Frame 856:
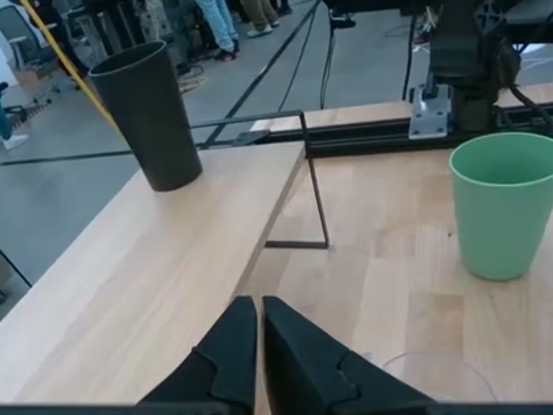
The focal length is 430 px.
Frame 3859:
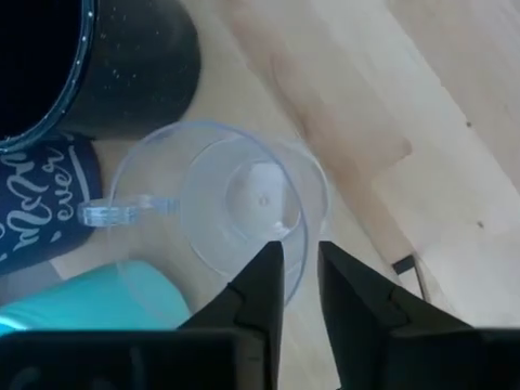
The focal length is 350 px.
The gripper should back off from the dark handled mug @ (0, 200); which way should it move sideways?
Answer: right
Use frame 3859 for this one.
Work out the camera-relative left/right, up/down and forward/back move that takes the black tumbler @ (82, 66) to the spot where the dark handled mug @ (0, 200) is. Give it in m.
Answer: 0.063 metres to the left, then 0.045 metres down, then 0.046 metres forward
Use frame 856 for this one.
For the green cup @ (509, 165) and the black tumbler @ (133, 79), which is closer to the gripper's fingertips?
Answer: the black tumbler
